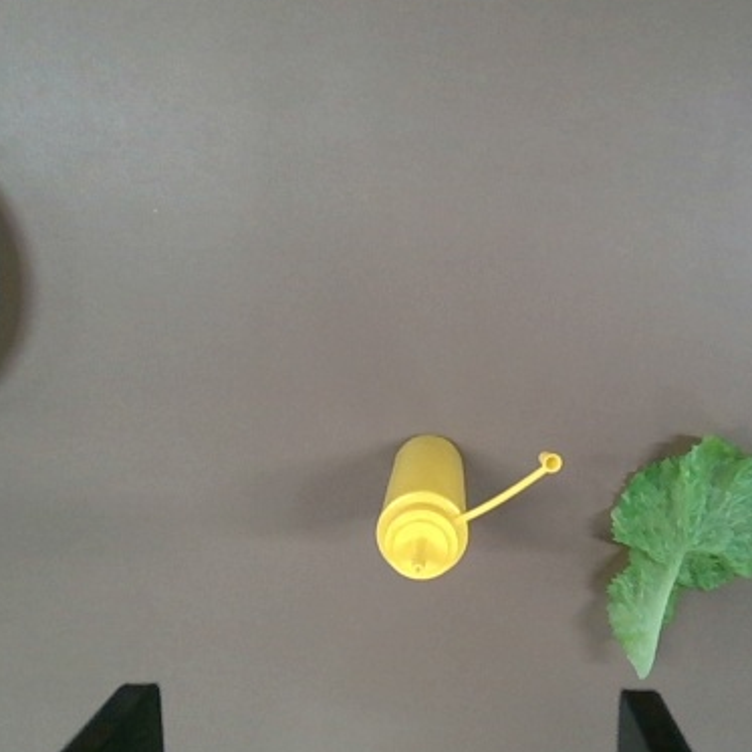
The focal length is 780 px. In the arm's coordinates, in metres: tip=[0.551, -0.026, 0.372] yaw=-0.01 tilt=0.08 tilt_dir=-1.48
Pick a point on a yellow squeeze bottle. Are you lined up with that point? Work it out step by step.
Yellow squeeze bottle: pixel (424, 533)
Going straight down, the gripper lands at: (422, 406)
Gap right in the picture ≈ 0.002 m
Gap up in the picture ≈ -0.039 m
Picture right, in the arm's axes = (cos(yaw), sin(yaw)) = (cos(-0.01), sin(-0.01)) = (1.000, -0.010)
Picture up, in the arm's axes = (-sin(yaw), cos(yaw)) = (0.010, 1.000)
Move = gap right · picture right + gap up · picture up = 0.002 · (1.000, -0.010) + (-0.039) · (0.010, 1.000) = (0.002, -0.039) m
Target = tip + move = (0.551, -0.026) + (0.002, -0.039) = (0.553, -0.065) m
Length of the move = √(0.002² + (-0.039)²) = 0.039 m
Lined up (within 0.02 m)? 0.039 ≥ 0.02, so no
